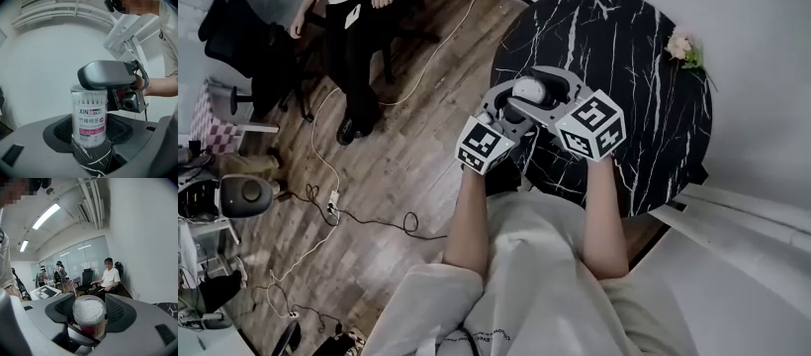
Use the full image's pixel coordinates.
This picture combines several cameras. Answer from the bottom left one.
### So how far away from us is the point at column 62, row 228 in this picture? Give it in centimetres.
Approximately 257.4 centimetres

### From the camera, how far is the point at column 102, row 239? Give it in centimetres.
Approximately 234.8 centimetres

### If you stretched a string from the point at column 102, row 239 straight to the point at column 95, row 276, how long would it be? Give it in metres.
Approximately 1.871 metres

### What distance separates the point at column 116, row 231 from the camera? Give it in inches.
Approximately 57.2 inches

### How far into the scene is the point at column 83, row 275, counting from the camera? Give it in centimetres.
Approximately 235.6 centimetres

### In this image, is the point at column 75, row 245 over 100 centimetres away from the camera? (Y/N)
Y

